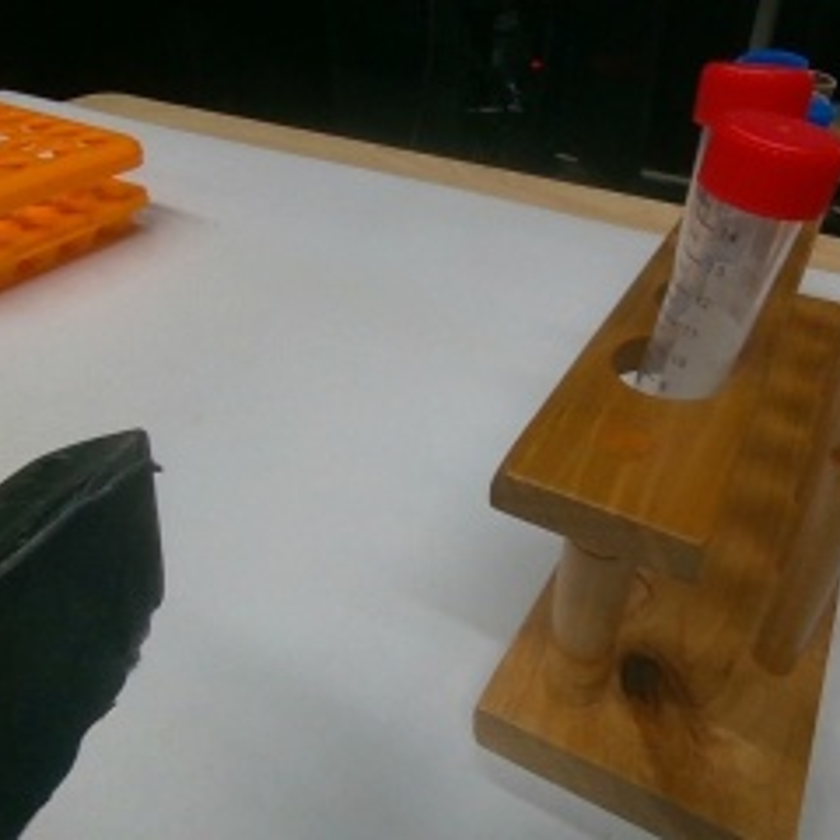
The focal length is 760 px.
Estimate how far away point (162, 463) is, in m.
0.256
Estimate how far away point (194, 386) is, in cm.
29.1
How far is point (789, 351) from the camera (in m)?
0.284
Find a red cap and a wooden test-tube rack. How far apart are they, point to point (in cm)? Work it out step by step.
Red cap: pixel (775, 166), depth: about 11.2 cm
Wooden test-tube rack: pixel (701, 495), depth: about 12.1 cm
Difference in the image plane: about 5.0 cm
Depth difference = 12.1 - 11.2 = 0.9 cm
Distance = sqrt(difference in the image plane^2 + depth difference^2) = sqrt(5.0^2 + 0.9^2) = 5.1 cm
